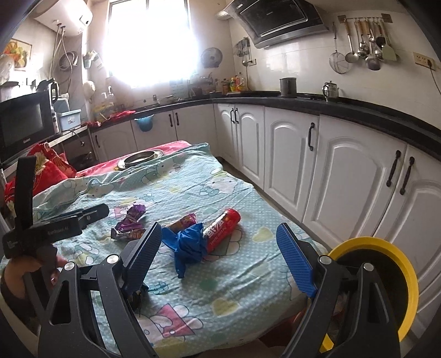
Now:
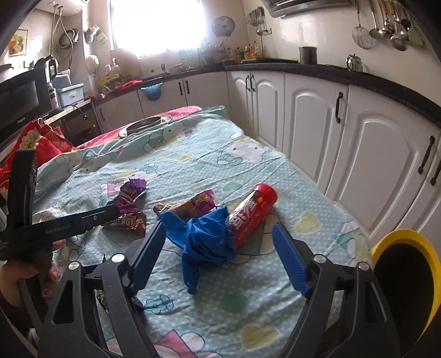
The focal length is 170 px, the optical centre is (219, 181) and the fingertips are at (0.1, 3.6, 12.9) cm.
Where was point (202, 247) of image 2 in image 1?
[187, 246]
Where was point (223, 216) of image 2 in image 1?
[199, 227]
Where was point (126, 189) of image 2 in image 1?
[131, 212]
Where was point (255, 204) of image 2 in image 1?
[223, 222]
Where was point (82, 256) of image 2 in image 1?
[97, 260]
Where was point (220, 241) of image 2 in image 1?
[197, 242]
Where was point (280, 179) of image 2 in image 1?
[246, 205]
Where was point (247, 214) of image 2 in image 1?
[217, 228]
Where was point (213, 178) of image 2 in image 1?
[196, 205]
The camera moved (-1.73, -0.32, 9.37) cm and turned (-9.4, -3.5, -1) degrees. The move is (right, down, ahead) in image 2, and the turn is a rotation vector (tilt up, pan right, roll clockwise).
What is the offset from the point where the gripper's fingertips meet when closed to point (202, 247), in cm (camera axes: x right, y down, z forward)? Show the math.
In image 1: (187, 246)
Lens distortion: too large to triangulate
Depth by eye ≈ 12.9 cm
Right of the camera ≈ -1.3 cm
Down from the camera ≈ 5.3 cm
Offset = (right, down, depth) - fingertips = (-1.3, 5.3, 12.9) - (0.1, 3.6, 12.9) = (-1.4, 1.7, 0.0) cm
Between the fingers? maybe
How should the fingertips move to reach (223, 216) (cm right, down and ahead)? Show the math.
In image 1: (199, 227)
Lens distortion: too large to triangulate
Depth by eye ≈ 13.7 cm
Right of the camera = (x - centre x) * depth / focal length = (223 - 219) * 13.7 / 170 = 0.3 cm
Down from the camera = (y - centre y) * depth / focal length = (216 - 181) * 13.7 / 170 = 2.8 cm
Offset = (right, down, depth) - fingertips = (0.3, 2.8, 13.7) - (0.1, 3.6, 12.9) = (0.2, -0.8, 0.8) cm
Between the fingers? maybe
